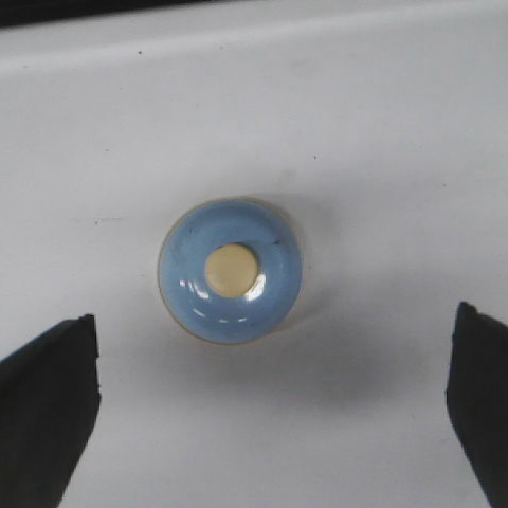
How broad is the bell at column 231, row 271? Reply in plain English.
I'd estimate 2.3in.
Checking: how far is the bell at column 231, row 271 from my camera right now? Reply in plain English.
It's 7.8in away.
